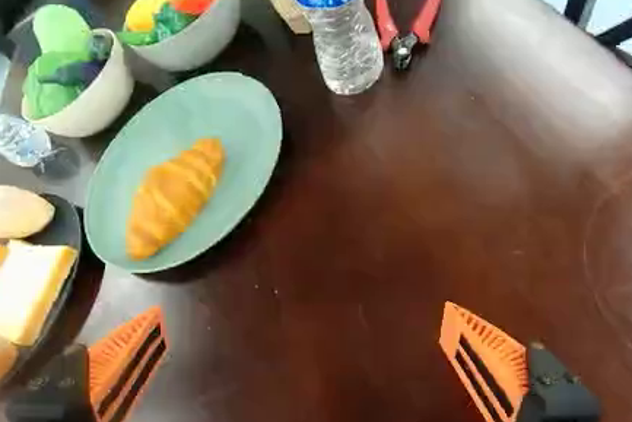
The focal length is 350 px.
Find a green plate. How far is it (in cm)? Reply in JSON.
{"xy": [228, 107], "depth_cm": 39.1}
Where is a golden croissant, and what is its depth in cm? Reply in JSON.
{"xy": [174, 192], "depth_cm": 32.6}
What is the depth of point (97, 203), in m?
0.397
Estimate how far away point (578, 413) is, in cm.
9.5
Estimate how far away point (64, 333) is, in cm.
35.4
